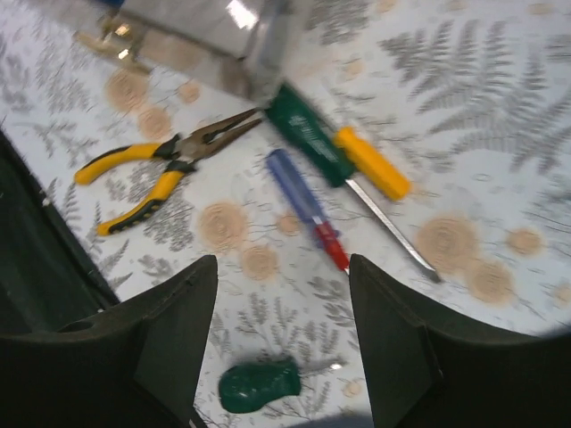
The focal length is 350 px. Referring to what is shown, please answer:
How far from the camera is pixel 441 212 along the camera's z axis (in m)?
0.261

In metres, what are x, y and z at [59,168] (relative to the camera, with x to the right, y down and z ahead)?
(-0.200, -0.044, 0.306)

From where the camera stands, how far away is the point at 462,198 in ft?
0.851

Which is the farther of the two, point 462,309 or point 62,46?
point 62,46

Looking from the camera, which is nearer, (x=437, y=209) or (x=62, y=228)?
(x=437, y=209)

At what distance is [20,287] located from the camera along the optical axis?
12.09 inches

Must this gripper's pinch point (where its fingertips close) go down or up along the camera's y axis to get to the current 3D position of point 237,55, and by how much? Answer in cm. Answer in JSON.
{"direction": "up", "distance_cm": 8.6}

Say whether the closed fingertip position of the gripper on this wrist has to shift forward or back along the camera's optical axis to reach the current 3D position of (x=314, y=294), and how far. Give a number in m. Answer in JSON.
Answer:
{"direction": "forward", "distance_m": 0.123}

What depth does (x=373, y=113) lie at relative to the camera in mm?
271

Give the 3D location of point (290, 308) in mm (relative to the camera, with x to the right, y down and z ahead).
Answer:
(4, 71, 274)

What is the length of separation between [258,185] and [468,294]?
0.179 meters

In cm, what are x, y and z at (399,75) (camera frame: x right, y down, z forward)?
(8.8, -11.0, 26.9)

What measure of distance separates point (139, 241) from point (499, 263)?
282mm

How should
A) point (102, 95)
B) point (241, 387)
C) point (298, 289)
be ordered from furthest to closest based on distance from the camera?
point (102, 95) > point (298, 289) > point (241, 387)

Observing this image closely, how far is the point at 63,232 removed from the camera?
1.003ft

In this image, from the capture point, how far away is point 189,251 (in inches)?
11.30

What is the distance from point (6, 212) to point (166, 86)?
0.612 feet

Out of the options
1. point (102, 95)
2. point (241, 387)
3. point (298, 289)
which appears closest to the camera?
point (241, 387)

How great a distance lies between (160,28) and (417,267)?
0.734 ft

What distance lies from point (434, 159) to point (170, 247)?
219 millimetres

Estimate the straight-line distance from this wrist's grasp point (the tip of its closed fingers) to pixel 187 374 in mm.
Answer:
59

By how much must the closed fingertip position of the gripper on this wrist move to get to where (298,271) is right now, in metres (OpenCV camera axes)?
(0.011, 0.023, 0.125)

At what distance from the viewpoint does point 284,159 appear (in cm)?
26.4

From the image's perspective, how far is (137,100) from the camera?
29.8 centimetres

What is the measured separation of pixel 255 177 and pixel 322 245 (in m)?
0.076

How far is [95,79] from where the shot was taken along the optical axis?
30.4 centimetres

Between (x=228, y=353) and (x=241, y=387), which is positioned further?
(x=228, y=353)
